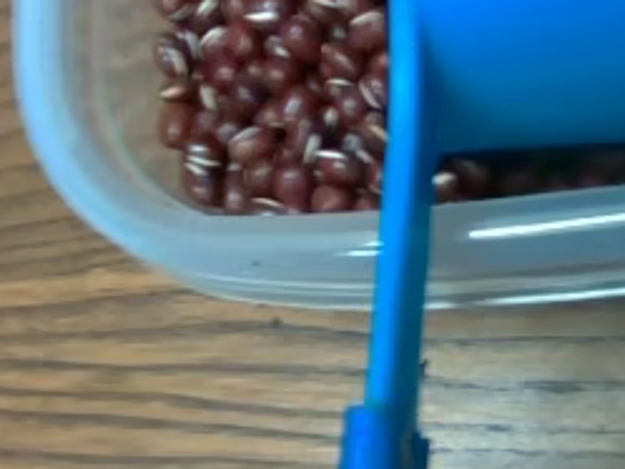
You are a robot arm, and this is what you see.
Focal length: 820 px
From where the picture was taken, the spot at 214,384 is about 19 centimeters away.
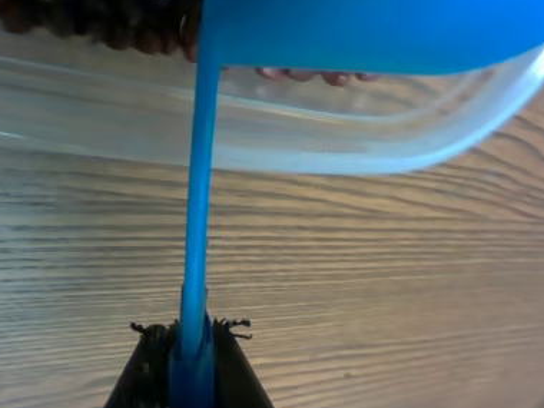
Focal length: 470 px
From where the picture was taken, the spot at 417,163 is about 23 centimeters away.
